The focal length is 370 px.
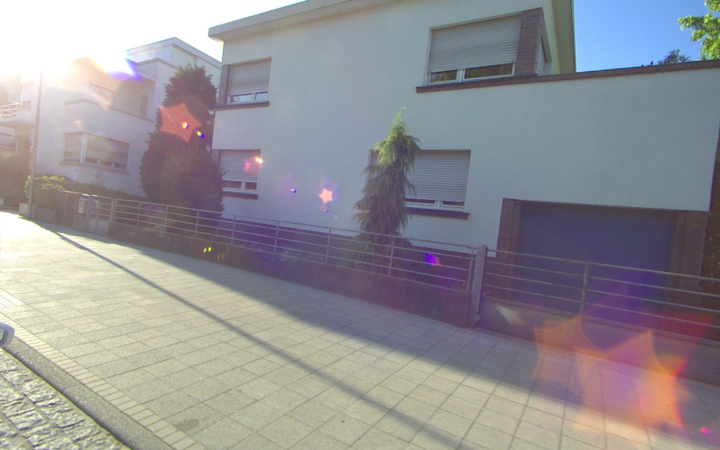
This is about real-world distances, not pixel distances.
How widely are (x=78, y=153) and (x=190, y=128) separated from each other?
7.17 meters

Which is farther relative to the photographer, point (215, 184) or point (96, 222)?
point (96, 222)

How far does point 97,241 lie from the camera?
425 inches

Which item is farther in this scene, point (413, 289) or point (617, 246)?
point (617, 246)

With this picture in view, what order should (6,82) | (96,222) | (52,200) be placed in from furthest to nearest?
(6,82), (52,200), (96,222)

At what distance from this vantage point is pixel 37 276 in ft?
20.2

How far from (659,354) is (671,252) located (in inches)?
130

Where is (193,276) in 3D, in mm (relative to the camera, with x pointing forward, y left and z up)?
(7300, 3317, -781)

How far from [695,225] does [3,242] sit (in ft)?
48.7

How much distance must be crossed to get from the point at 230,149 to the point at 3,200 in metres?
13.4

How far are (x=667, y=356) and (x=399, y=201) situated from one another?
16.6 feet

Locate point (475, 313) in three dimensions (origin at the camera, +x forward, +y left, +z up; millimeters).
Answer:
(5766, -1779, -1175)

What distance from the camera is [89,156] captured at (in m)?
20.0

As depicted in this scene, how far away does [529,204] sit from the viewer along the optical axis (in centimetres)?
837

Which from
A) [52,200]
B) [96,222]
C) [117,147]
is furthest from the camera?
[117,147]

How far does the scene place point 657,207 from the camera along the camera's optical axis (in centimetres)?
702

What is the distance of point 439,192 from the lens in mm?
9417

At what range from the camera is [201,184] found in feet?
35.6

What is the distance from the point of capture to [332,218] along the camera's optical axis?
10.9 meters

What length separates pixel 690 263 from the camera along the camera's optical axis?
671cm

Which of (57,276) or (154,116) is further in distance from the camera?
(154,116)

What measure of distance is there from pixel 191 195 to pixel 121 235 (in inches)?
104

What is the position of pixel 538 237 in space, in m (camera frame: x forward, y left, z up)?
(8.26, -3.95, -0.06)
